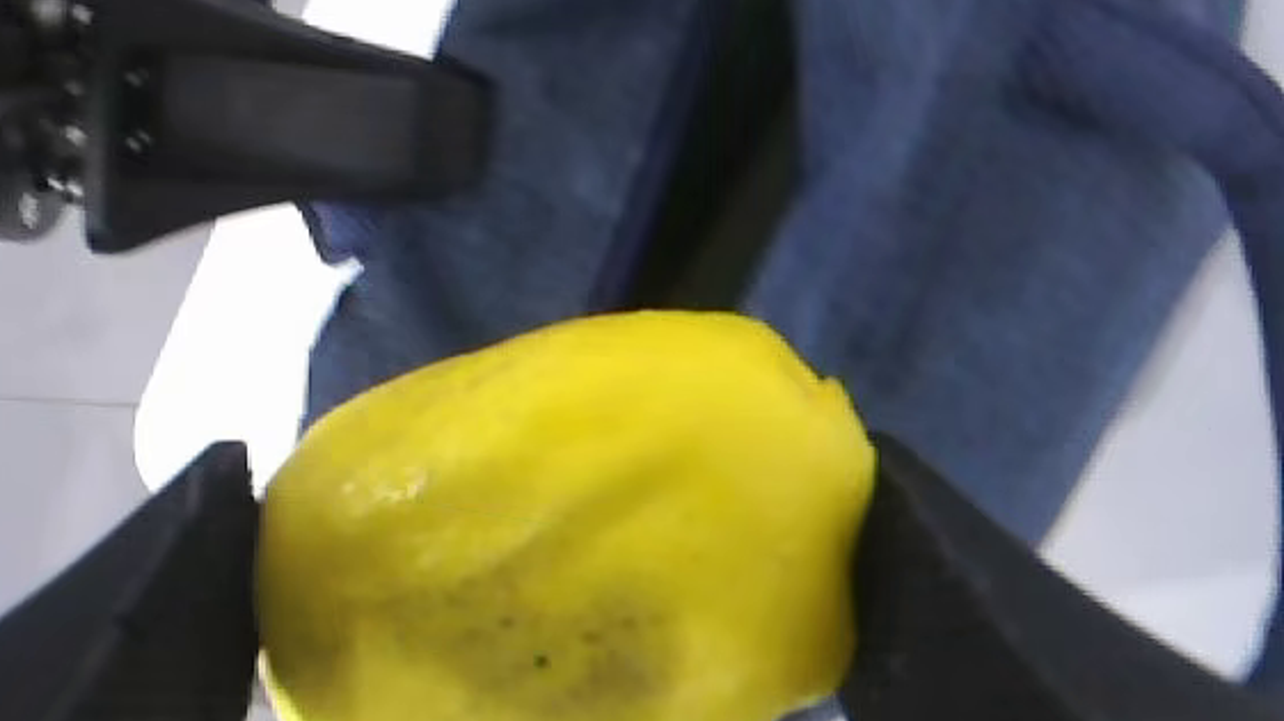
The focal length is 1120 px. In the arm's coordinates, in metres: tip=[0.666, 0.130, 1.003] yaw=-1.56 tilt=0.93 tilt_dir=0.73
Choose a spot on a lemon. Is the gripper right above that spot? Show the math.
Lemon: pixel (566, 550)
Going straight down, the gripper lands at: (545, 514)
Error right in the picture ≈ 0.015 m
Error up in the picture ≈ -0.003 m
Picture right, in the arm's axes = (cos(yaw), sin(yaw)) = (cos(-1.56), sin(-1.56)) = (0.011, -1.000)
Picture up, in the arm's axes = (-sin(yaw), cos(yaw)) = (1.000, 0.011)
Move = error right × picture right + error up × picture up = 0.015 × (0.011, -1.000) + (-0.003) × (1.000, 0.011) = (-0.003, -0.015) m
Goal = tip + move = (0.666, 0.130) + (-0.003, -0.015) = (0.663, 0.115) m
Length of the move = √((-0.003)² + (-0.015)²) = 0.015 m
Lined up (within 0.02 m)? 0.015 < 0.02, so yes
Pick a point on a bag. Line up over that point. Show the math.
Bag: pixel (898, 113)
Going straight down, the gripper lands at: (545, 514)
Error right in the picture ≈ 0.016 m
Error up in the picture ≈ 0.062 m
Picture right, in the arm's axes = (cos(yaw), sin(yaw)) = (cos(-1.56), sin(-1.56)) = (0.011, -1.000)
Picture up, in the arm's axes = (-sin(yaw), cos(yaw)) = (1.000, 0.011)
Move = error right × picture right + error up × picture up = 0.016 × (0.011, -1.000) + 0.062 × (1.000, 0.011) = (0.062, -0.015) m
Goal = tip + move = (0.666, 0.130) + (0.062, -0.015) = (0.728, 0.115) m
Length of the move = √(0.062² + (-0.015)²) = 0.064 m
Lined up to begin with (within 0.02 m)? 0.064 ≥ 0.02, so no
